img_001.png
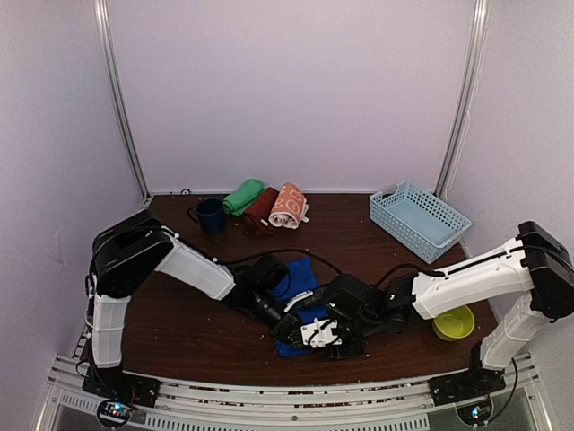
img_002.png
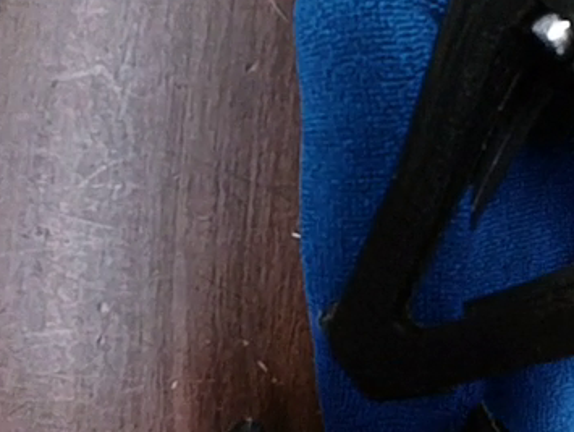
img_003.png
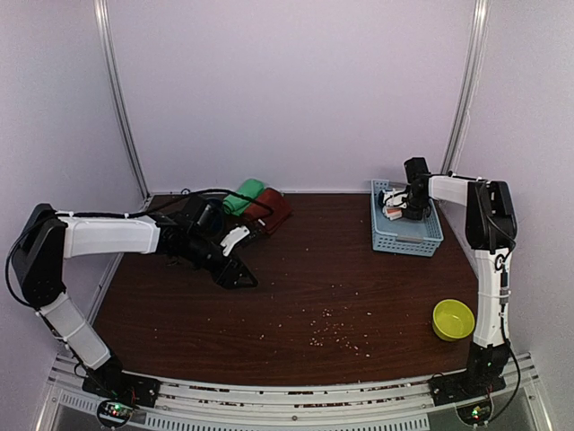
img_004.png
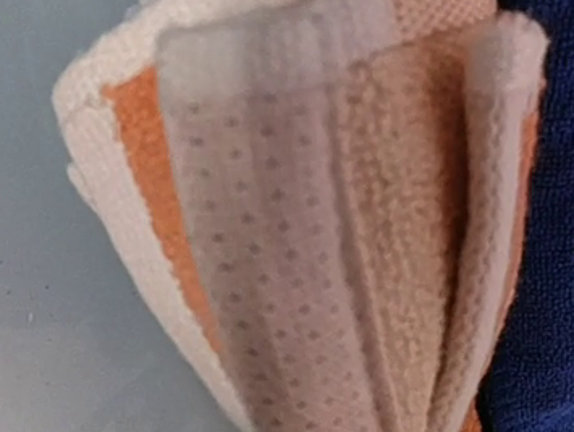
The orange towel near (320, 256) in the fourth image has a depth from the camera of 5.2 centimeters.
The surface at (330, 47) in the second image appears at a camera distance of 9.0 centimeters.
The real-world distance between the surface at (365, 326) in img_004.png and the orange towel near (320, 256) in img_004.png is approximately 1.0 centimeters.
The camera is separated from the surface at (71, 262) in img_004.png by 9.9 centimeters.
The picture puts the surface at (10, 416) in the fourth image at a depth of 10.3 centimeters.
